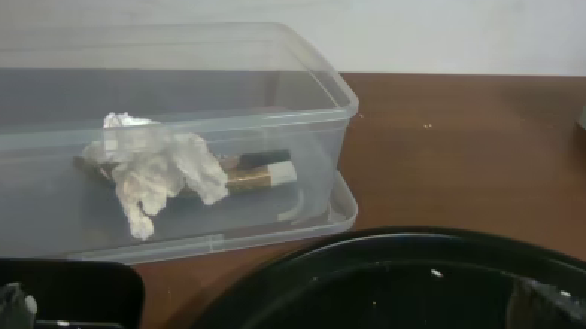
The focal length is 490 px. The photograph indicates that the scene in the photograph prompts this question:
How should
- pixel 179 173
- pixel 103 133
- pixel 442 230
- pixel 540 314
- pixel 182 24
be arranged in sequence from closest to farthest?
pixel 540 314, pixel 103 133, pixel 179 173, pixel 442 230, pixel 182 24

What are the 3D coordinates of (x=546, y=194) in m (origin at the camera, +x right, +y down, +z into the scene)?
(0.230, 0.027, 0.451)

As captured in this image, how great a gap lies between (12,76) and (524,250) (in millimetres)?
442

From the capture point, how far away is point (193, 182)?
318 mm

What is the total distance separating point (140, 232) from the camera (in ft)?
1.085

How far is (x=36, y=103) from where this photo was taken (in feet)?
1.440

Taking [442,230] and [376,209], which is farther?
[376,209]

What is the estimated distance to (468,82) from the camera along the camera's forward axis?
658 millimetres

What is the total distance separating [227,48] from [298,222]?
0.615ft

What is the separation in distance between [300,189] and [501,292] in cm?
15.3

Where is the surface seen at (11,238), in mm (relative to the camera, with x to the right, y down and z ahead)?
(-180, 48, 302)

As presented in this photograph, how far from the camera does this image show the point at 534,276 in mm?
349

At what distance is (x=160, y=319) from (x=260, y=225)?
9.9 cm

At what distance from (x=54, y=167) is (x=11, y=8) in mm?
374

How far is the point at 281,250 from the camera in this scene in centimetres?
35.7

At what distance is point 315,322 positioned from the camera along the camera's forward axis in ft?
0.998

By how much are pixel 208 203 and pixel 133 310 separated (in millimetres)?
86

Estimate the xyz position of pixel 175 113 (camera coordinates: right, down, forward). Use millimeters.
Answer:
(-120, -52, 486)

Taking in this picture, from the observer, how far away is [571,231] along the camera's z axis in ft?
1.339

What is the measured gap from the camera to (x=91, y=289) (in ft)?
0.915

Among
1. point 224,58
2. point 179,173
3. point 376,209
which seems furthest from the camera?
point 224,58

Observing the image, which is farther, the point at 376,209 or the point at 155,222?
the point at 376,209
